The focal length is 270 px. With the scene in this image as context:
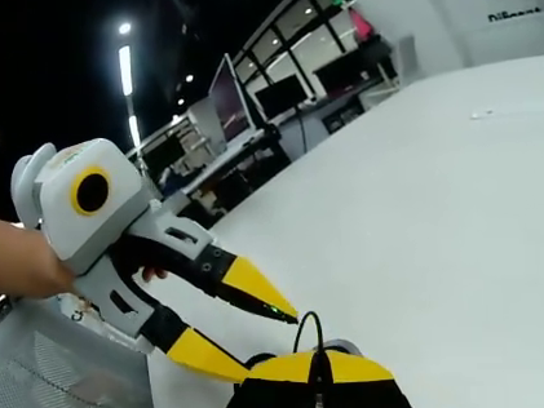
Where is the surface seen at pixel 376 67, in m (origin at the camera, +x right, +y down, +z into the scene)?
(0.862, -1.209, 2.048)

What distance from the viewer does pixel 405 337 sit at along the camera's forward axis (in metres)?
0.14

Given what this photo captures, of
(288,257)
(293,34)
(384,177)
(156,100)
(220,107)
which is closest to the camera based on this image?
(288,257)

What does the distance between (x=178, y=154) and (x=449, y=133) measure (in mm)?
3466

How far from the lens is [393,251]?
0.21m

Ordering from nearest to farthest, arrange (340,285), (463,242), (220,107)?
(463,242)
(340,285)
(220,107)

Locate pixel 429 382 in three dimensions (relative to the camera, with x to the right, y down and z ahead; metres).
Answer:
(0.077, 0.093, 0.101)

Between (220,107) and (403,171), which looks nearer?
(403,171)

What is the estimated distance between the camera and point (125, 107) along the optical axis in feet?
11.89

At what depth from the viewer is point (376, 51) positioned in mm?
1928

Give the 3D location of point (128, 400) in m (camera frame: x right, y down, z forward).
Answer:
(-0.194, 0.236, 0.241)

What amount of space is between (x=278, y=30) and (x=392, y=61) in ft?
7.79

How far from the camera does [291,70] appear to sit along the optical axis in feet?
12.75

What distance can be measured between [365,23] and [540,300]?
2.42 m

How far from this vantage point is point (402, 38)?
157.8 cm

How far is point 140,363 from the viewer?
29.4 centimetres

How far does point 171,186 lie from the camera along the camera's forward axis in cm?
367.6

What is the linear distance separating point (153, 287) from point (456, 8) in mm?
2501

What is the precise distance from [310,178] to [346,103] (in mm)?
1792

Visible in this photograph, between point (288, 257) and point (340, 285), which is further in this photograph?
point (288, 257)

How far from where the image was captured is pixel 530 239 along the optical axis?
0.401 ft

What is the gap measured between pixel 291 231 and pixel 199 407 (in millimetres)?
242
